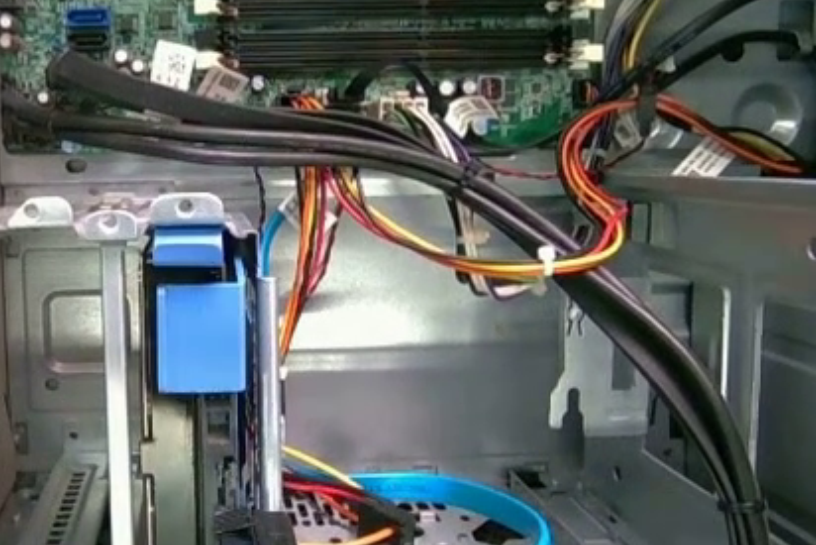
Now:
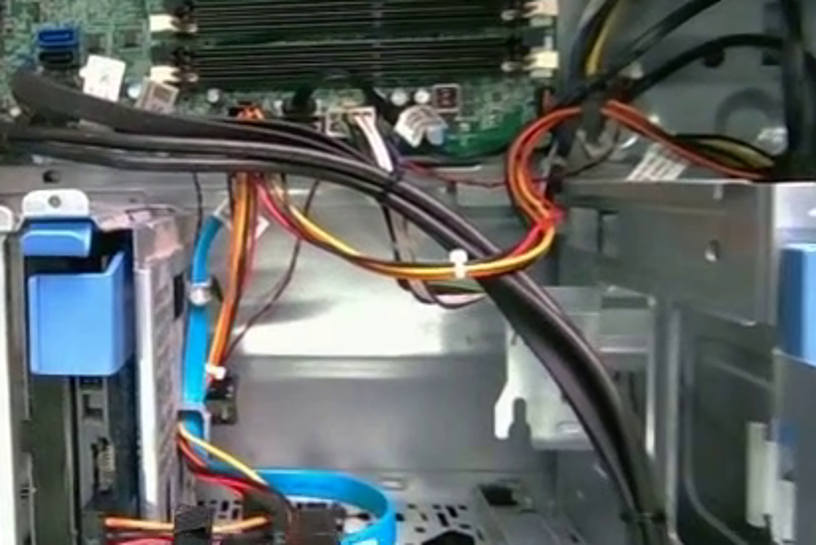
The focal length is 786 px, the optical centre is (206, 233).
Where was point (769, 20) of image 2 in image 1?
[783, 17]
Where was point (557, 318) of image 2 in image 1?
[646, 313]
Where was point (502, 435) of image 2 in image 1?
[555, 424]
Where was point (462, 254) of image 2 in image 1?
[550, 251]
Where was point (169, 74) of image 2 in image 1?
[215, 60]
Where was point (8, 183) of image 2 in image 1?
[26, 172]
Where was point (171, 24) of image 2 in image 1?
[216, 7]
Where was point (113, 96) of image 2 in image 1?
[184, 85]
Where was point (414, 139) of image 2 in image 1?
[461, 130]
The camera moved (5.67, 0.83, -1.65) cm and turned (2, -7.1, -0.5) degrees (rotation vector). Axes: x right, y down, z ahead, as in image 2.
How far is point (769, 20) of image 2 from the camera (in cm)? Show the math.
In image 1: (783, 17)
Lens distortion: too large to triangulate
Estimated depth ≈ 31.9 cm
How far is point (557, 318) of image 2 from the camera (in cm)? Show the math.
In image 1: (646, 313)
Lens distortion: small
With the camera's turn undone = (646, 313) rotated by (-2, 7.1, 0.5) degrees = (786, 353)
Shift in x = 786 − 557 = 229 px
Pixels from centre = 786 − 206 = 580 px
Depth = (focal length × move right − pixels from centre × move ahead) ÷ shift = (786 × 5.67 − 580 × (-1.65)) ÷ 229 = (4456.62 − (-957)) ÷ 229 = 5413.62 ÷ 229 = 23.6 cm
